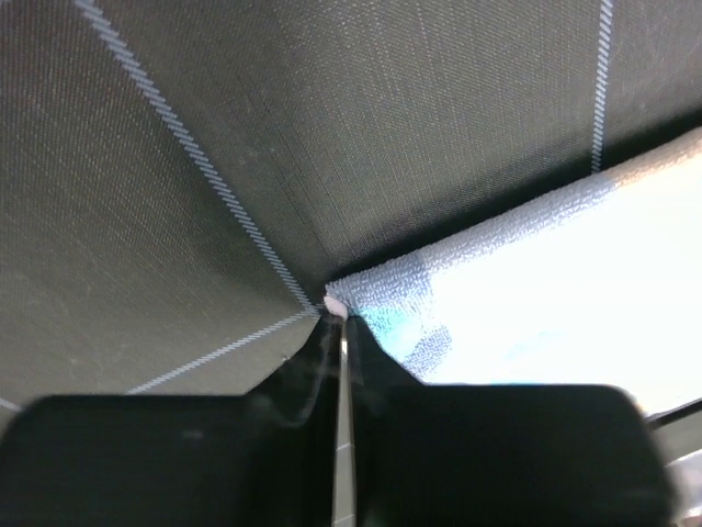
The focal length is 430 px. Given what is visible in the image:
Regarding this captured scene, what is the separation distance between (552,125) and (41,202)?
134 millimetres

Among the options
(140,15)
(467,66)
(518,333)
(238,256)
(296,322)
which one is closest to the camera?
(140,15)

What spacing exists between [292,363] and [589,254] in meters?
0.113

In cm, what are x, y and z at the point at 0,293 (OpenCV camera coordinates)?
(-9.4, 0.7, 11.4)

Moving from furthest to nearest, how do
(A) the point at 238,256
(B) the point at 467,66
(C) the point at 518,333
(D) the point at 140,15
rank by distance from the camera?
(C) the point at 518,333
(A) the point at 238,256
(B) the point at 467,66
(D) the point at 140,15

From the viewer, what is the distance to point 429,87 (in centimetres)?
10.5

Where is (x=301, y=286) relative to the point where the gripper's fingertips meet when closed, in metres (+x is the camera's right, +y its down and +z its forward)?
(-0.013, -0.012, -0.010)

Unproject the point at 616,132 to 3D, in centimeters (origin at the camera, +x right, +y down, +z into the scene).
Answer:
(8.1, -4.1, 13.0)

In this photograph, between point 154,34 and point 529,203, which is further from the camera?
point 529,203

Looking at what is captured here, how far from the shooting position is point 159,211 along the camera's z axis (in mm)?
109

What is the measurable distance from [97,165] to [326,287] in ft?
0.238

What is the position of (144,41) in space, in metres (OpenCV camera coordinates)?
(-0.041, -0.044, 0.083)

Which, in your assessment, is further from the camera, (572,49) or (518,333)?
(518,333)

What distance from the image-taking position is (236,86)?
9.3cm

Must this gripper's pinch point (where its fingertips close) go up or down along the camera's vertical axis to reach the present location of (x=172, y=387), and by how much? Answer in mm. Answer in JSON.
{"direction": "down", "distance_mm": 26}

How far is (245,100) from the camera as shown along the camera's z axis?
0.315 feet

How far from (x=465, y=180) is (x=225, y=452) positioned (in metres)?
0.112

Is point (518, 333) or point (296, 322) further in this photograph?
point (518, 333)

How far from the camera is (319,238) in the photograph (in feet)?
0.421

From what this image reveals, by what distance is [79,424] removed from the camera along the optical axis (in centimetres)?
3.2

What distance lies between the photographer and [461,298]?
0.146 meters

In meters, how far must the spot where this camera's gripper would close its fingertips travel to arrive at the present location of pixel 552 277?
0.076

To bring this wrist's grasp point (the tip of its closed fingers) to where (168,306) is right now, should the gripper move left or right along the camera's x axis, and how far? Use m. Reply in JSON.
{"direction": "left", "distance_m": 0.053}

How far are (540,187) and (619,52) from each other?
0.135 ft

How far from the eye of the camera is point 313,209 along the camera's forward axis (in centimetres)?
12.1

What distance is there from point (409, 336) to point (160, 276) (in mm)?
84

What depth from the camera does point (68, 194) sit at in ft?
0.329
